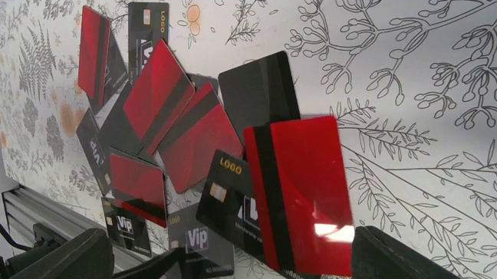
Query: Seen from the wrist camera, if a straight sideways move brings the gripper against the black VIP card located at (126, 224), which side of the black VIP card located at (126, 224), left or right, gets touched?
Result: right
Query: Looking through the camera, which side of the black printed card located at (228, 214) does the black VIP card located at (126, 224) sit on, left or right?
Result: left
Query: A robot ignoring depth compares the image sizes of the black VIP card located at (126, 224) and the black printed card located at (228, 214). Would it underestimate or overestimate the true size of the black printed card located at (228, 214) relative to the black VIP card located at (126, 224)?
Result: overestimate
